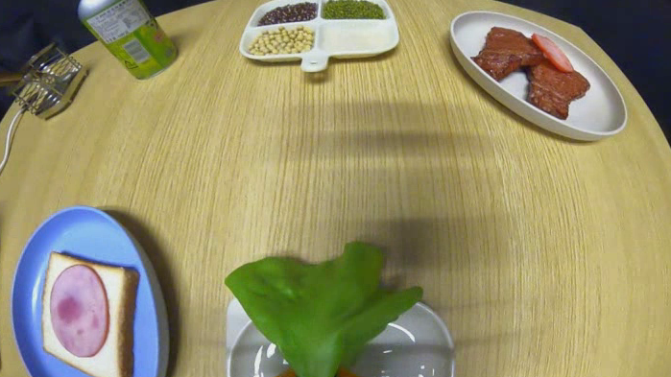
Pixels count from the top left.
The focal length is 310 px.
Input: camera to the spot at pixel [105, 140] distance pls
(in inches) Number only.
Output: 10.7
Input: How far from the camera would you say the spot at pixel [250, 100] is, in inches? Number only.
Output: 10.5
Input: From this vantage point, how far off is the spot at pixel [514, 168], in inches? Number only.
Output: 8.5
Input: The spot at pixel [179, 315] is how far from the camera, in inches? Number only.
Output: 7.3
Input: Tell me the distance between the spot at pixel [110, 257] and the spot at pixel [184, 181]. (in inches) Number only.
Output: 3.6
